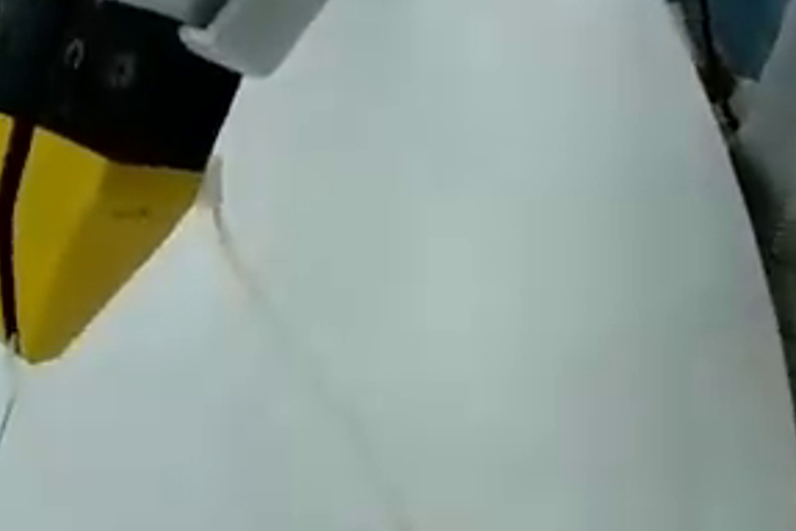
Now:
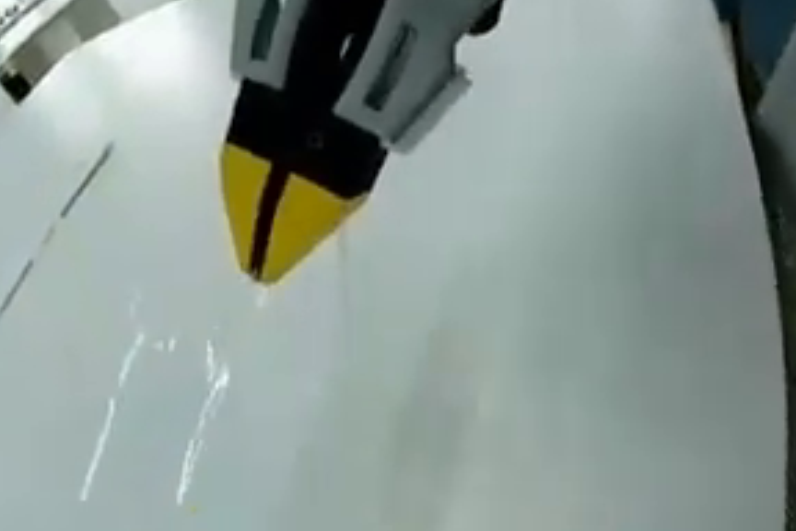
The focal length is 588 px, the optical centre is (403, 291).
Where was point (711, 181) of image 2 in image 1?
[690, 183]
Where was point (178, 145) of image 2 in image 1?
hidden
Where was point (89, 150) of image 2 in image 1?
hidden
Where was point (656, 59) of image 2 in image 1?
[613, 58]
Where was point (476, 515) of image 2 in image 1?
out of view
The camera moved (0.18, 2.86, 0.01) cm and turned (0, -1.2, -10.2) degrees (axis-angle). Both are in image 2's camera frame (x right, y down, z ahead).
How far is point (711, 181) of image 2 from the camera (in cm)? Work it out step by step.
Match in image 1: (690, 183)
Lens distortion: too large to triangulate
Estimated depth ≈ 26.7 cm
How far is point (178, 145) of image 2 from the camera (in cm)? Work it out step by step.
Match in image 1: hidden, so can't triangulate
Estimated depth ≈ 52.3 cm
